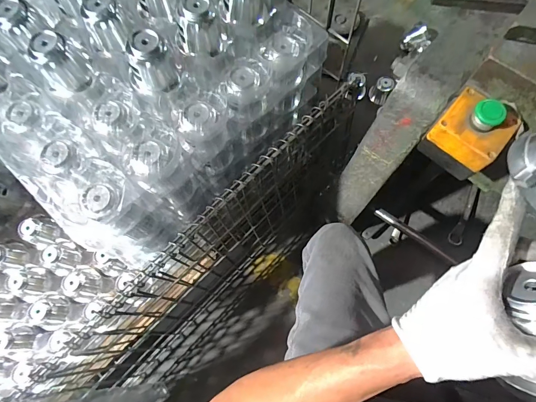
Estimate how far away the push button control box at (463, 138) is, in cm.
41.1
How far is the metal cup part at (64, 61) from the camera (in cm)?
54.6
